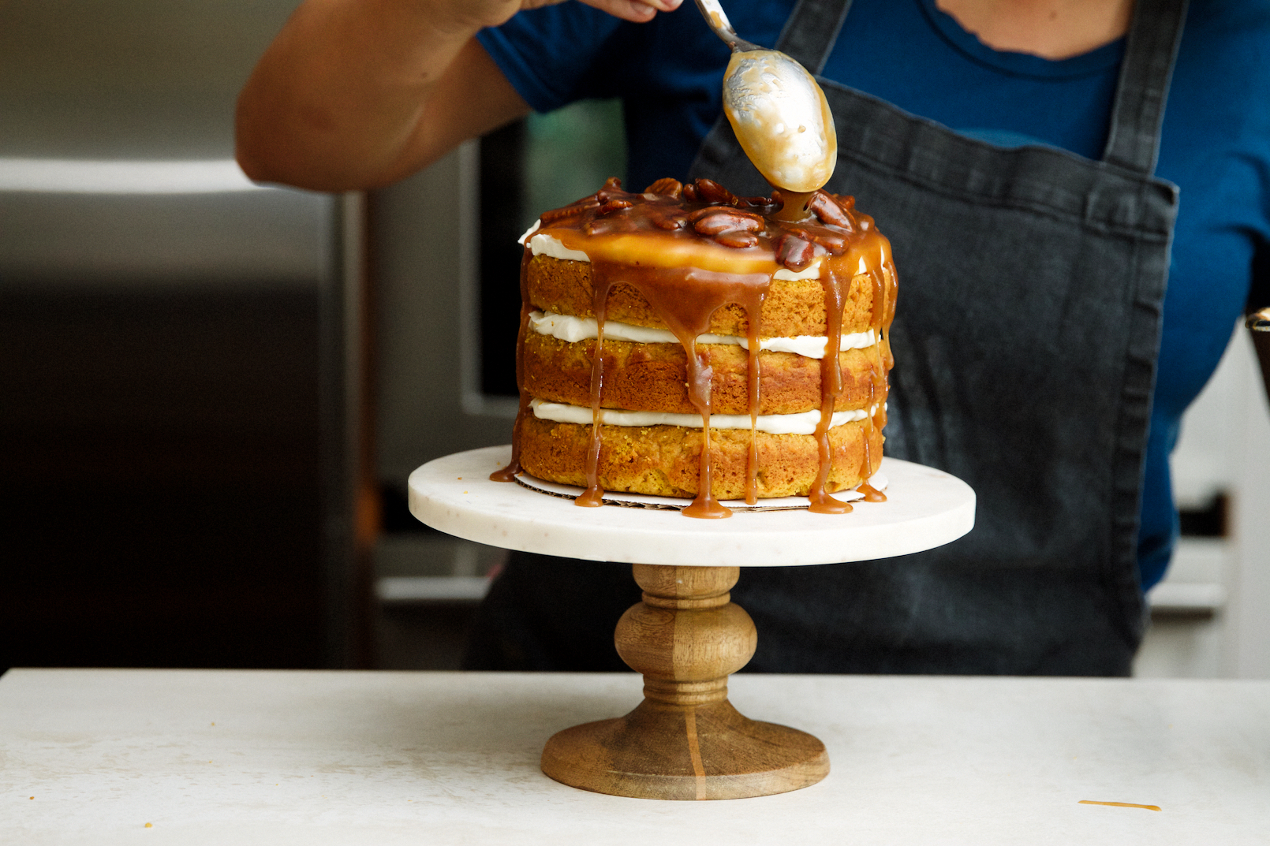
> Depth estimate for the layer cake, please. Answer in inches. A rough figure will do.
The depth of the layer cake is 36 inches.
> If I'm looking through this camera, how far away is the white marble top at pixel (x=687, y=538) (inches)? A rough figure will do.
The camera's distance to the white marble top at pixel (x=687, y=538) comes out to 34 inches.
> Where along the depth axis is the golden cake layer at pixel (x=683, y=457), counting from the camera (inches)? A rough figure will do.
Seen from the camera, the golden cake layer at pixel (x=683, y=457) lies at a depth of 36 inches.
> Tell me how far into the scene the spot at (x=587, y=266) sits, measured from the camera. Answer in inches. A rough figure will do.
The depth of the spot at (x=587, y=266) is 37 inches.
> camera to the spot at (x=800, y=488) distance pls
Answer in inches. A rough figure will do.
The spot at (x=800, y=488) has a depth from the camera of 37 inches.
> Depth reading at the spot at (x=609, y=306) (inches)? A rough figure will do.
The camera depth at the spot at (x=609, y=306) is 37 inches.
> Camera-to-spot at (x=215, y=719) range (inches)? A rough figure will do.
From where the picture was taken, the spot at (x=215, y=719) is about 41 inches away.
